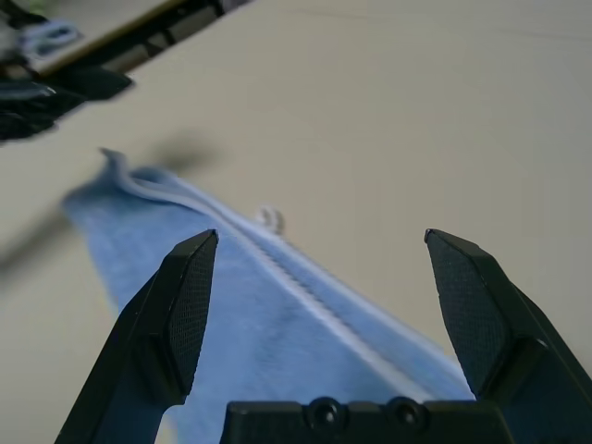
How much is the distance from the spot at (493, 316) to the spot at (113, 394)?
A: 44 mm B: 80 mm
B
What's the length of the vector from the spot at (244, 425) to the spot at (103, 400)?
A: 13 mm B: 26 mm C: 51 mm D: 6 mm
B
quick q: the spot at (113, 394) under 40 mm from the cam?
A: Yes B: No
B
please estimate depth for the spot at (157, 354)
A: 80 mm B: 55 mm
A
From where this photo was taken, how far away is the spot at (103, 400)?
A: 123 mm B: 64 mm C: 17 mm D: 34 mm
B
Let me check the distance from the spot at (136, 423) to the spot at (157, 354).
14 mm
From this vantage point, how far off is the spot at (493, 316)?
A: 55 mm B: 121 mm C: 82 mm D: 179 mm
C
